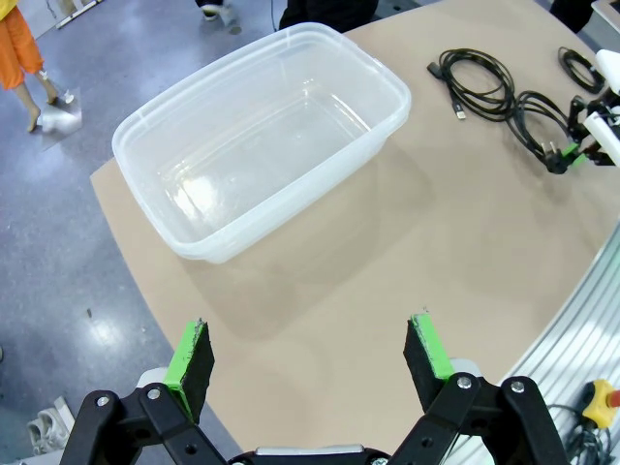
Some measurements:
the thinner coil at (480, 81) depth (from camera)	55.4 cm.
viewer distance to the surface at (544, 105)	54.4 cm.
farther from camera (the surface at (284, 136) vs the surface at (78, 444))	The surface at (284, 136).
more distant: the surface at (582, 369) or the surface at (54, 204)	The surface at (54, 204).
